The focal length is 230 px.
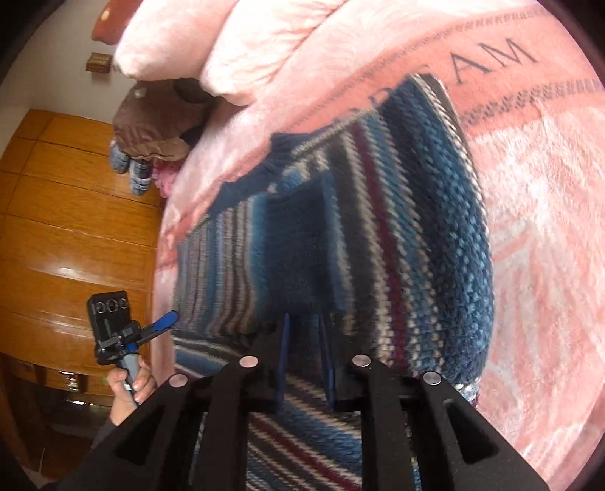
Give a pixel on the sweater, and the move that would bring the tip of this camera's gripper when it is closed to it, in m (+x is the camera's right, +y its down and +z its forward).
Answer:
(424, 234), offset (0.052, -0.046, -0.039)

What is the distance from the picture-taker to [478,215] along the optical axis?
7.1 centimetres

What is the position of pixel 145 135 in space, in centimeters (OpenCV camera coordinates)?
(-53.8, -41.6, 57.9)

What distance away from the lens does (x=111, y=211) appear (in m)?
1.474

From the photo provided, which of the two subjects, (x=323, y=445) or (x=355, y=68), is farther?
(x=355, y=68)

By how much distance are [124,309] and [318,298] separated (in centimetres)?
36.0

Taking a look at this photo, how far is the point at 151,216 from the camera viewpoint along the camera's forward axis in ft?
5.722

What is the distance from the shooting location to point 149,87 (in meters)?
0.489

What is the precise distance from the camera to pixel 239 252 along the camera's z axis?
22.0 centimetres

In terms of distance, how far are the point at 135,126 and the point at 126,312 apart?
2.143 feet

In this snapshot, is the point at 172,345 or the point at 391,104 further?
the point at 172,345

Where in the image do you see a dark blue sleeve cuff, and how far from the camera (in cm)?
(299, 257), 15.8 cm

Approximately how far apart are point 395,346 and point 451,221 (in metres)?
0.059

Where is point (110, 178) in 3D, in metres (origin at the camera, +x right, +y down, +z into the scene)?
(-1.724, -0.707, 1.473)

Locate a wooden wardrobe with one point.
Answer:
(64,212)

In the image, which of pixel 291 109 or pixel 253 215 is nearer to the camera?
pixel 253 215

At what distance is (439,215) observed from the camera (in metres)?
0.084

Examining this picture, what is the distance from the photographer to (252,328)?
196mm

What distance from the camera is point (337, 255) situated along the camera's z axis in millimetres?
136

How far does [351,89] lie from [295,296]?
0.194 meters
